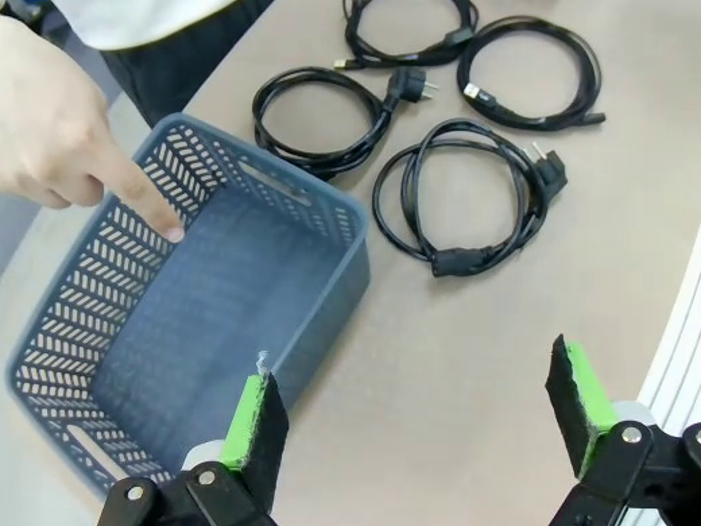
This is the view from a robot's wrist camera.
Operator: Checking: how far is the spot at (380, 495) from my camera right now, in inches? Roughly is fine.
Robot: 16
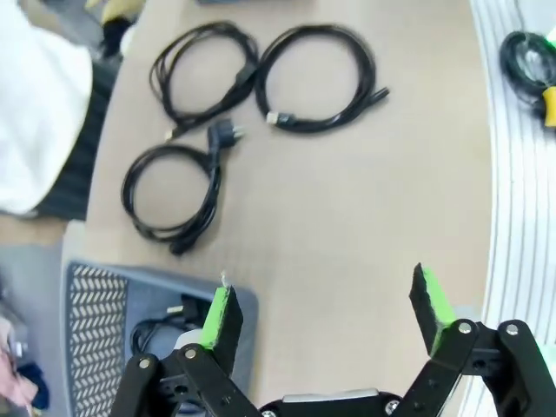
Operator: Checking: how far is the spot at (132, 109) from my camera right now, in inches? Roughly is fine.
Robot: 18
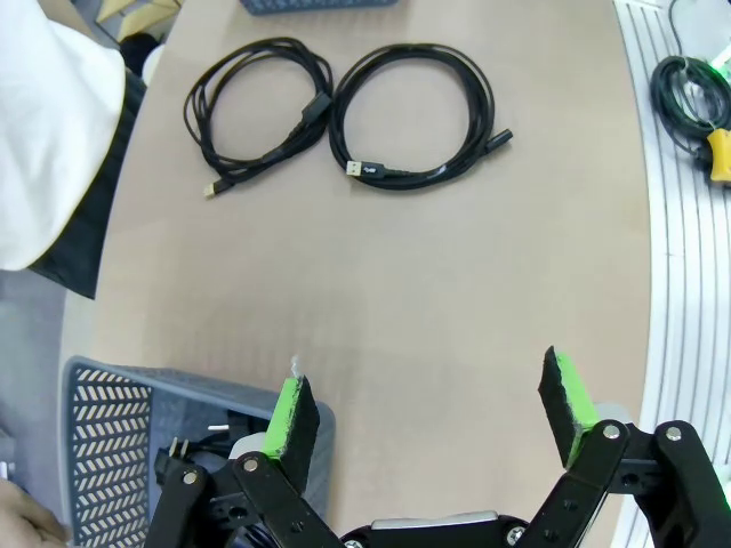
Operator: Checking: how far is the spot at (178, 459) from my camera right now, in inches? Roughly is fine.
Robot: 13
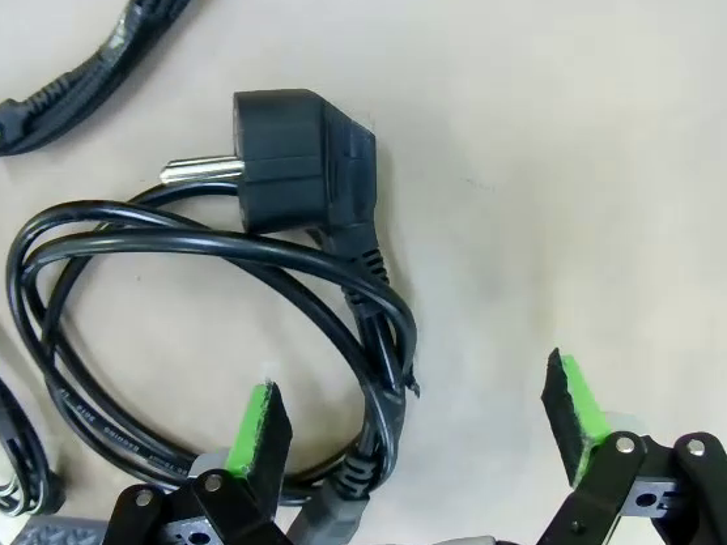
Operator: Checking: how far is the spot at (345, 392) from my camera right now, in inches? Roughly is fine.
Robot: 7
